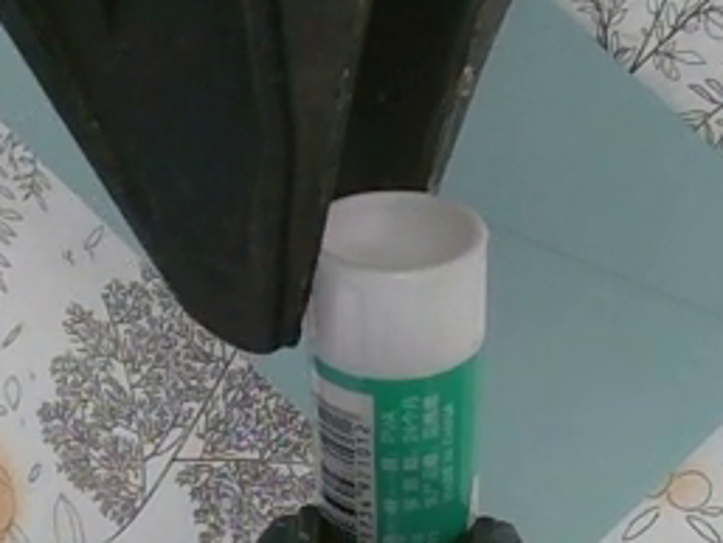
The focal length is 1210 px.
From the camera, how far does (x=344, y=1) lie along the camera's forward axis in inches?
3.91

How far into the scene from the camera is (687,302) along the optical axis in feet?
0.84

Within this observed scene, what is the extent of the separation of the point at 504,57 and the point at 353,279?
0.16 m

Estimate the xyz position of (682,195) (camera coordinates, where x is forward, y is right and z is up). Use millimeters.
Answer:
(255, 68, 16)

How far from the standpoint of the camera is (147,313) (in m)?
0.31

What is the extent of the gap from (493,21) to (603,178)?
0.452 ft

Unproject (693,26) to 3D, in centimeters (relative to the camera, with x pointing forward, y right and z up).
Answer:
(25.5, 7.0, 5.1)

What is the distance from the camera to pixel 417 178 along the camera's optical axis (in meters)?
0.13

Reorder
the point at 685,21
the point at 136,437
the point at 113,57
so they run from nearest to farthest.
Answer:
the point at 113,57, the point at 685,21, the point at 136,437

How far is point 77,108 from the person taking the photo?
4.67 inches

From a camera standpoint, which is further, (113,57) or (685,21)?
(685,21)

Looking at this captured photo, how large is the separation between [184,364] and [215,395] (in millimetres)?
11

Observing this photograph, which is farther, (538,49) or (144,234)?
(538,49)

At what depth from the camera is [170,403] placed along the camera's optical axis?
0.31 meters

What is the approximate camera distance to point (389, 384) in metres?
0.12

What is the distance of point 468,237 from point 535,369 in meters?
0.15

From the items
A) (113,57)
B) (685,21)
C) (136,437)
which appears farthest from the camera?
(136,437)

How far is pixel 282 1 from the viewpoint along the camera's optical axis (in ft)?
0.31

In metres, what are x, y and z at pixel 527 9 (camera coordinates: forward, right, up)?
(0.264, 0.036, 0.055)

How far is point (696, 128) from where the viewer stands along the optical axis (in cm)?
25.7

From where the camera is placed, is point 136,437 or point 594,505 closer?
point 594,505

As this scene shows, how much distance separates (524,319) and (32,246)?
13.0 centimetres

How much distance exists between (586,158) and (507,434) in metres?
0.06
